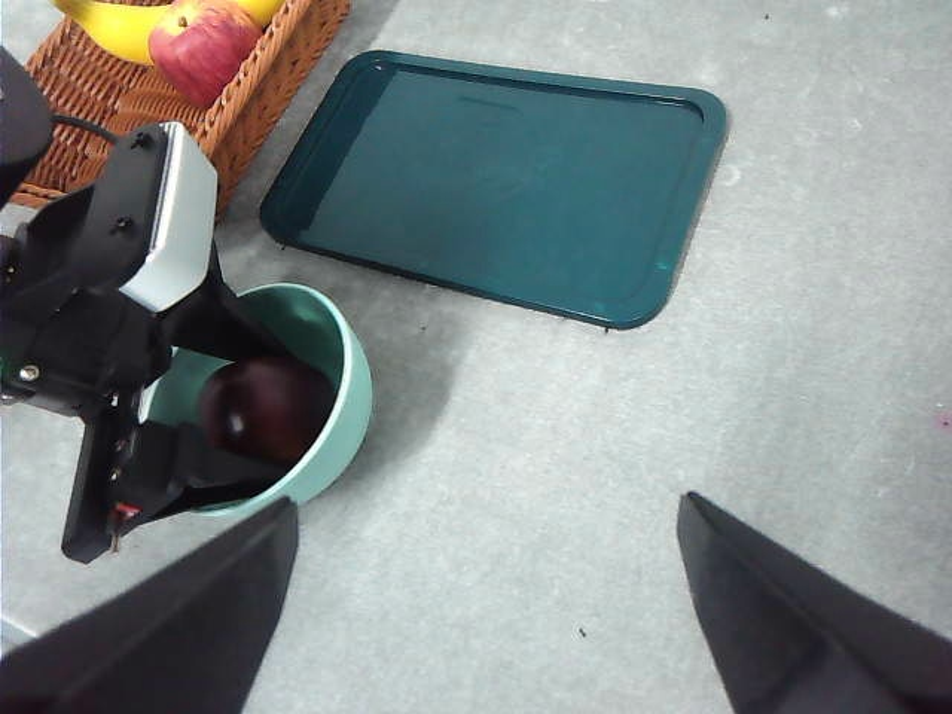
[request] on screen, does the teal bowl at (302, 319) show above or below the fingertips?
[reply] Above
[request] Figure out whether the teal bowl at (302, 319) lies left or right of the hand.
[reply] Left
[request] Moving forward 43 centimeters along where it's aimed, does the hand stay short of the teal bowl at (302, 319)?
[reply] No
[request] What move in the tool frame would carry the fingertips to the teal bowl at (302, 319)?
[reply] Left: 9.5 centimeters / down: 3.4 centimeters / forward: 22.1 centimeters
